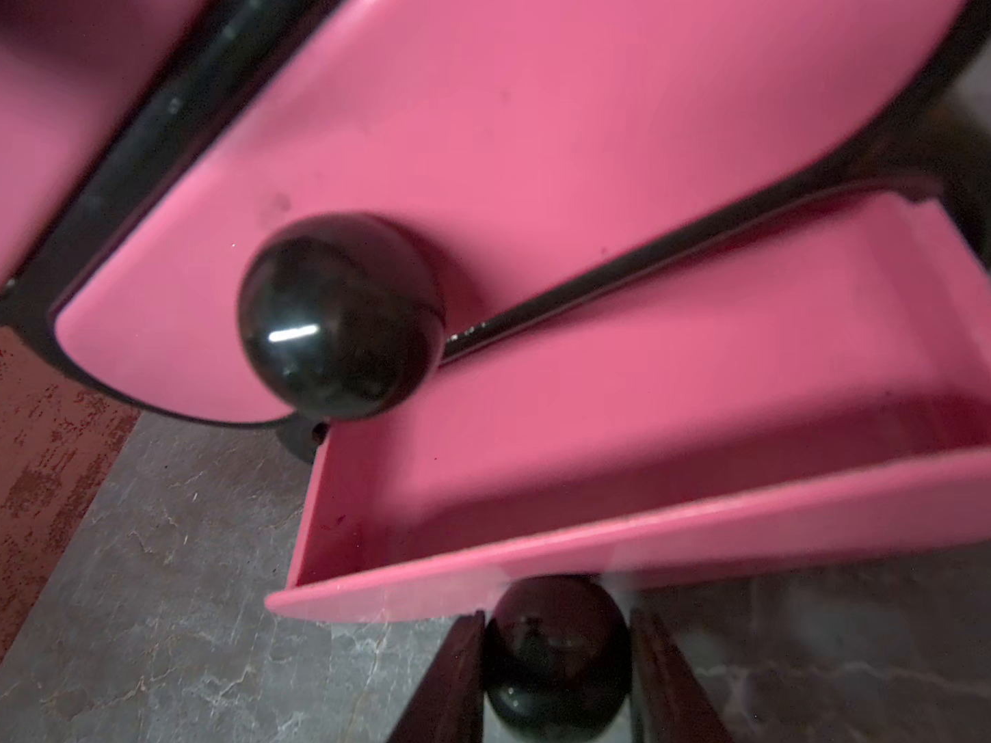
depth to the pink case seen at column 808, row 400 = 4.2 inches.
the lowest glossy round knob seen at column 338, row 309 z distance from camera = 2.6 inches.
the lowest glossy round knob seen at column 338, row 309 width estimate = 1.2 inches.
